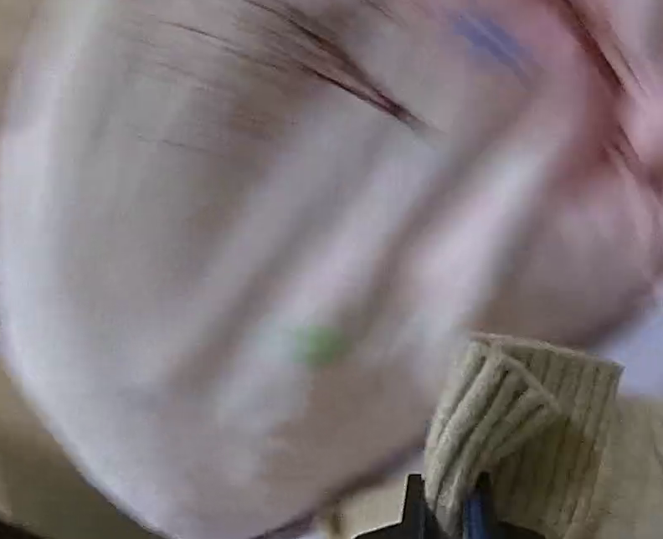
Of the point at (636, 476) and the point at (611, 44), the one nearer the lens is the point at (636, 476).
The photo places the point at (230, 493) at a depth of 30 cm.
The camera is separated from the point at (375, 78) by 18 cm.
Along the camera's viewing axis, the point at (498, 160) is 18 cm out.
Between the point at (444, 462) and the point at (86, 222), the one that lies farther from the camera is the point at (86, 222).
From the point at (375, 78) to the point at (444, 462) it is 14 cm.
